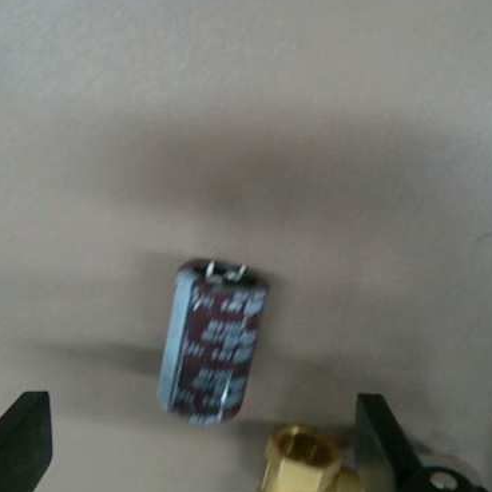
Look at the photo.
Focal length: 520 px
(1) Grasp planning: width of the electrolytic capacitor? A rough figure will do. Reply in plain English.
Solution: Probably around 28 mm.
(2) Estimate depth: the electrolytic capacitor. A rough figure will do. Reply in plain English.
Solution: The electrolytic capacitor sits about 160 mm away.
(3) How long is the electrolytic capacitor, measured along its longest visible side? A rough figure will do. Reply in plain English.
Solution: About 52 mm.
